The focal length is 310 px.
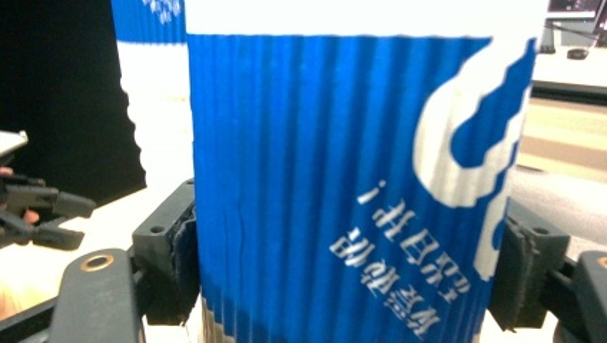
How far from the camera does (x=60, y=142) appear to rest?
43.98 inches

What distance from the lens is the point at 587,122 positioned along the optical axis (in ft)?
3.691

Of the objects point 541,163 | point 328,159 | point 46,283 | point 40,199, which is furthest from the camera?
point 541,163

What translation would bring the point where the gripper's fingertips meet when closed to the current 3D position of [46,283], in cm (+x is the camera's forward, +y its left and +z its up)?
(29.9, 35.0, -14.4)

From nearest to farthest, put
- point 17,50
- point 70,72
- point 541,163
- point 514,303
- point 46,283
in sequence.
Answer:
point 514,303 → point 46,283 → point 17,50 → point 70,72 → point 541,163

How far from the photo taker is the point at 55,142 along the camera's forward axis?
3.622 ft

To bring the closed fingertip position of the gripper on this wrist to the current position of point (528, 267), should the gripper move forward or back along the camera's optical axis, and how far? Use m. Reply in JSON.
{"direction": "back", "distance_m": 0.048}

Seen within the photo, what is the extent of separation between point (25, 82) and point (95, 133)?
0.265 meters

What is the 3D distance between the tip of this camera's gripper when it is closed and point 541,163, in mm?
1505

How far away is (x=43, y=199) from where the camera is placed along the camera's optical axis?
36.9cm

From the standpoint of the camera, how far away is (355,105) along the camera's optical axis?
0.042m

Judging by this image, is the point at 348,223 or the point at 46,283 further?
the point at 46,283

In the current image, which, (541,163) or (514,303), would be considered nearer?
(514,303)

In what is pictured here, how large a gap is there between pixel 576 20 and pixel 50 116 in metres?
2.145

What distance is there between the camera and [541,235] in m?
0.063

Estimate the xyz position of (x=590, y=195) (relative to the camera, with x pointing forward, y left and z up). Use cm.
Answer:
(165.1, -153.6, -12.8)

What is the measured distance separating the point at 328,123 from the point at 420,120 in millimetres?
12

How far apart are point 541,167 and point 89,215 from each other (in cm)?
152.9

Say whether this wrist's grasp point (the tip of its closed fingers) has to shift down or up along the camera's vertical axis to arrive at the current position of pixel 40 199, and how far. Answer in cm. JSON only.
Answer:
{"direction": "down", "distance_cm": 2.7}

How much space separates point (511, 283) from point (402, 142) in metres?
0.051

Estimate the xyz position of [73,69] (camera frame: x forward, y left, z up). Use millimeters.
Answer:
(1083, 804, 358)

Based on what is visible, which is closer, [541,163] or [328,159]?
[328,159]

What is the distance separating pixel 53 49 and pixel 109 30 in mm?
196

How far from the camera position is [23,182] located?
0.365m

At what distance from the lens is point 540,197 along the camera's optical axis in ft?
5.400

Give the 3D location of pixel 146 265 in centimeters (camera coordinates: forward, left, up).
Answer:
(6.3, 3.2, -1.9)

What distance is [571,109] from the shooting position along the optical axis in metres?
1.144
